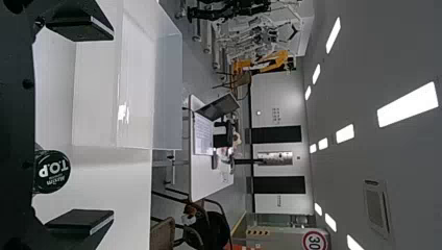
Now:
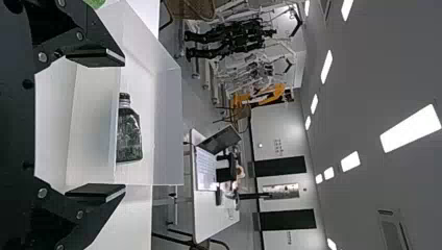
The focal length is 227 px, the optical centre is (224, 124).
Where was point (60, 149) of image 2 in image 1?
[65, 113]
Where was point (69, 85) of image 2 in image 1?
[70, 51]
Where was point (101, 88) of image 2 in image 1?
[102, 55]
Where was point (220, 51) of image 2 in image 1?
[223, 13]
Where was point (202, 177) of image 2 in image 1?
[200, 142]
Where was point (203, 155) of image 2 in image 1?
[201, 121]
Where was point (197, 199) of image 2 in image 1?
[194, 162]
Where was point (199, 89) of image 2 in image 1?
[200, 52]
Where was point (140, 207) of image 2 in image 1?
[140, 169]
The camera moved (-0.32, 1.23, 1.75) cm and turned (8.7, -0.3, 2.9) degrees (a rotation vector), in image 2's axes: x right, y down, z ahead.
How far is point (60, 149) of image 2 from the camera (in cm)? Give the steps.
Match in image 1: (65, 113)
Lens distortion: small
With the camera's turn undone = (65, 113) rotated by (-8.7, 0.3, -2.9) degrees = (66, 156)
Disparity in y = 156 - 149 = 7 px, too small to triangulate
Depth by eye ≈ 34.8 cm
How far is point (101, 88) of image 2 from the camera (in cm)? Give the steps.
Match in image 1: (102, 55)
Lens distortion: small
With the camera's turn undone = (102, 55) rotated by (-8.7, 0.3, -2.9) degrees = (105, 97)
Disparity in y = 97 - 88 = 9 px, too small to triangulate
Depth by eye ≈ 36.6 cm
